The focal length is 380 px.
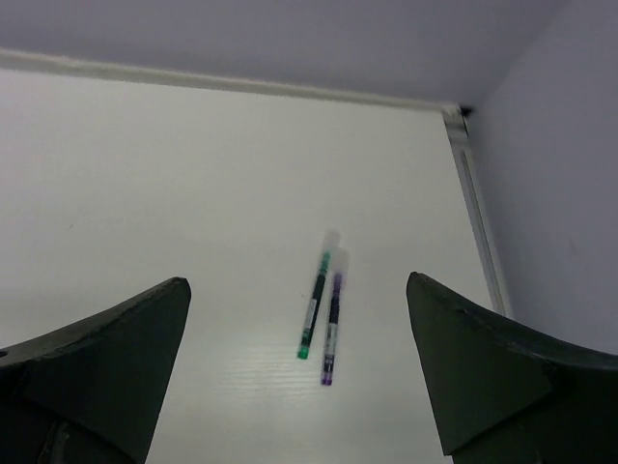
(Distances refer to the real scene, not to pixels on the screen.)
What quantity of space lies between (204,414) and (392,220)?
285mm

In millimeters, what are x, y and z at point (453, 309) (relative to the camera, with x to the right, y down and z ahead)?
(40, 21, 106)

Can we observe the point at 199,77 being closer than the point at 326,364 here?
No

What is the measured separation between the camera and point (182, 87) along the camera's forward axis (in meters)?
0.472

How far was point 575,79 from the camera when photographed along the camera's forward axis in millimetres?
408

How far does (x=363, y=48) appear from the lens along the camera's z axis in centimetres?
47.3

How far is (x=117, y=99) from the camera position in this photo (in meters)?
0.445

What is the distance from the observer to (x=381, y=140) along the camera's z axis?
19.87 inches

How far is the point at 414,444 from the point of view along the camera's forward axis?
0.356 m

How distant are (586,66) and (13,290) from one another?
1.979 feet

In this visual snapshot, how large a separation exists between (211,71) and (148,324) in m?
0.453

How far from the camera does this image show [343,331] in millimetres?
386

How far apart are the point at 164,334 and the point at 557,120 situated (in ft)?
1.559

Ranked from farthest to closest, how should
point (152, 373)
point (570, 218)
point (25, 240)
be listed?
point (570, 218)
point (25, 240)
point (152, 373)

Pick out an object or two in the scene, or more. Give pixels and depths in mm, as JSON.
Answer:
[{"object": "green pen", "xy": [315, 306], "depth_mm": 384}, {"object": "dark blue pen", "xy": [330, 331], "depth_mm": 378}]

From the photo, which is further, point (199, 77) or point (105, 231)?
point (199, 77)

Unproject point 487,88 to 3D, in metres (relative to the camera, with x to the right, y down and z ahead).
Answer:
(0.254, -0.211, 0.545)

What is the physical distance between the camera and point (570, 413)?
5.8cm
